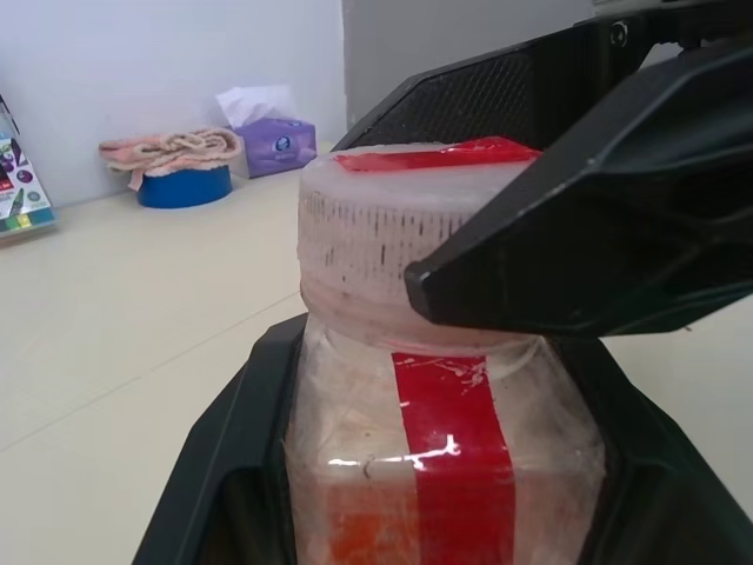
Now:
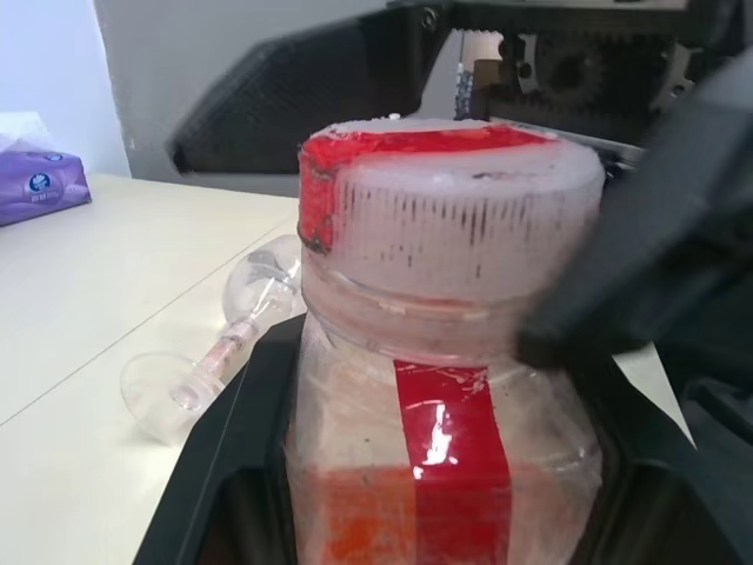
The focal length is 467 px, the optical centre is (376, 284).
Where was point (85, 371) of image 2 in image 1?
hidden
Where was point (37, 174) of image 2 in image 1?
[281, 137]
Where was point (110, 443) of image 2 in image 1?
hidden
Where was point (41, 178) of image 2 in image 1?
[284, 140]
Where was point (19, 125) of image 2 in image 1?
[274, 96]
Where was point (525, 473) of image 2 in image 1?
moved
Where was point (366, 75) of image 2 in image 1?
moved
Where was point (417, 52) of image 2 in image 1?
moved
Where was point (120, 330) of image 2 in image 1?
hidden
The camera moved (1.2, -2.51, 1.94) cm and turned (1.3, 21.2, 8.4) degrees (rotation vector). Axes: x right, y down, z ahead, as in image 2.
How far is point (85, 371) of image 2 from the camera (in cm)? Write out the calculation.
Same point in image 1: hidden, so can't triangulate
Estimated depth ≈ 30.3 cm
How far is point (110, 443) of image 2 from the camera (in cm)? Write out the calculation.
Same point in image 1: hidden, so can't triangulate
Estimated depth ≈ 25.0 cm
